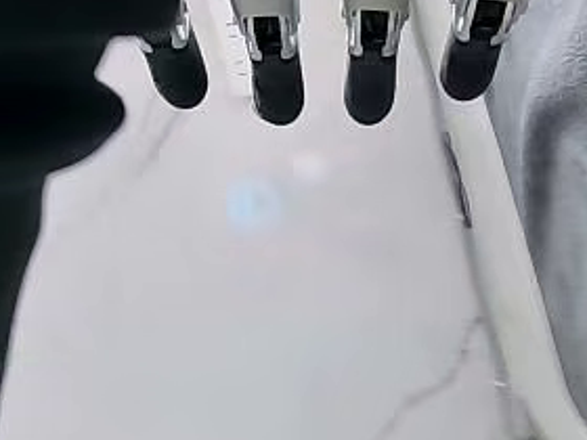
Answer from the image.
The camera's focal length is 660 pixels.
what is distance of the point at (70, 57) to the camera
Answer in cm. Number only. 6.6
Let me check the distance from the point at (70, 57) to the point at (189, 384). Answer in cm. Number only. 84.6
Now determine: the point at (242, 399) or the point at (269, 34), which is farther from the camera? point at (242, 399)
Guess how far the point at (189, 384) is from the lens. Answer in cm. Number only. 87.3
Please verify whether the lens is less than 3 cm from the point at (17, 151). No.
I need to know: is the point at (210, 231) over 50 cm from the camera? Yes.
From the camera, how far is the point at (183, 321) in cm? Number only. 85.2
